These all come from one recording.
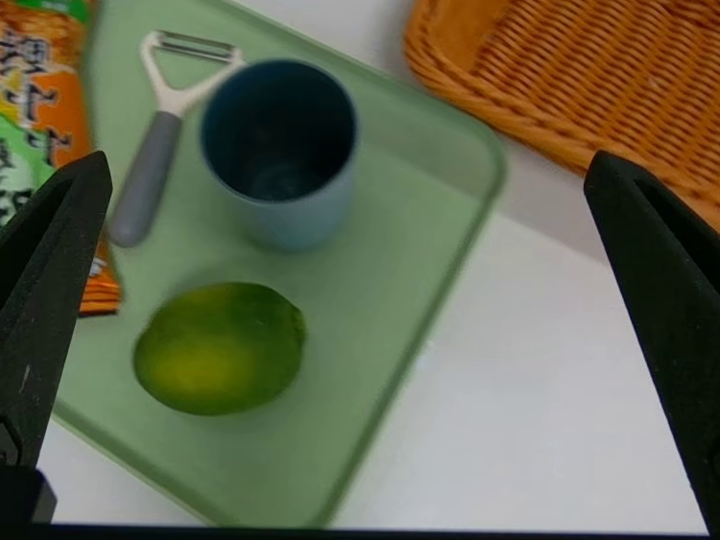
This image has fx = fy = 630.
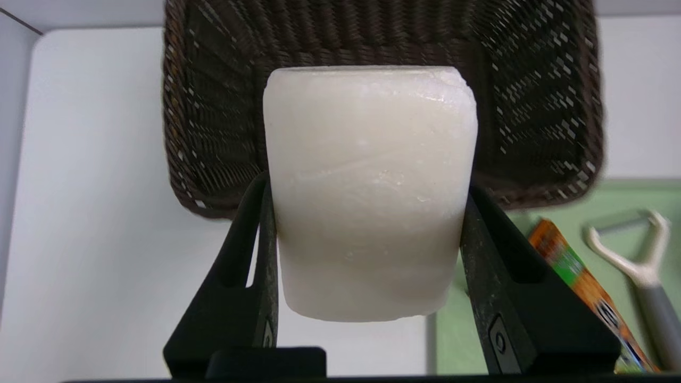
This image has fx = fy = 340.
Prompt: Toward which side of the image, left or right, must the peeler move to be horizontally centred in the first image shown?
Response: Right

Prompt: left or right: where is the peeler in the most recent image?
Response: Right

